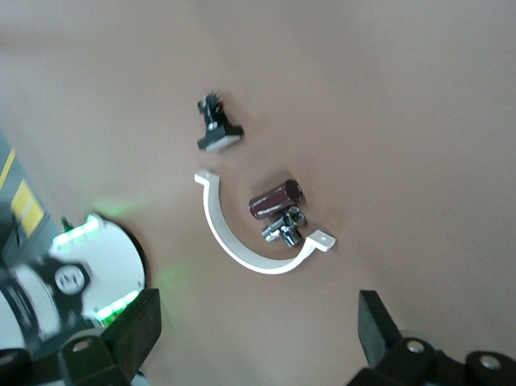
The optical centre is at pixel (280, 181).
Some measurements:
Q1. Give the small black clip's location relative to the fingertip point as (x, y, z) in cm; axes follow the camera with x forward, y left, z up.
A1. 22.8, 6.3, 12.2

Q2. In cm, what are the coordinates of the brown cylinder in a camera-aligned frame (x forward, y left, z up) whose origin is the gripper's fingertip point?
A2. 21.6, -0.6, 4.1

